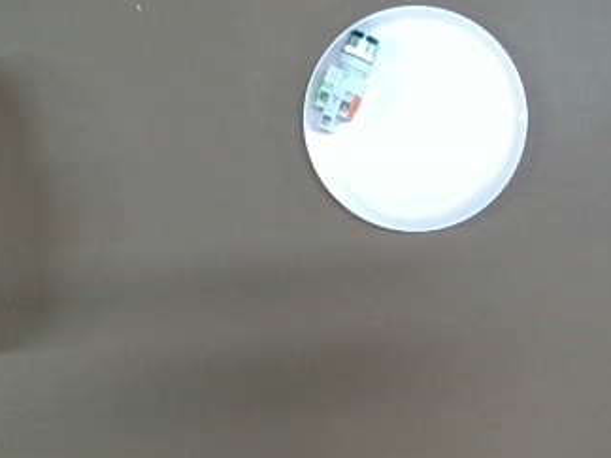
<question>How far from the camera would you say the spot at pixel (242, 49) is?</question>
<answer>It's 0.629m away.</answer>
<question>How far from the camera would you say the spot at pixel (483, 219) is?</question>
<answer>It's 0.608m away.</answer>
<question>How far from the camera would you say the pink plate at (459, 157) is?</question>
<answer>It's 0.603m away.</answer>
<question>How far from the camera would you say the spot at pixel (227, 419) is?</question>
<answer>It's 0.667m away.</answer>
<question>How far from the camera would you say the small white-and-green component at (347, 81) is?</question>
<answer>It's 0.581m away.</answer>
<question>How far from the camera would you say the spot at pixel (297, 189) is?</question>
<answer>It's 0.634m away.</answer>
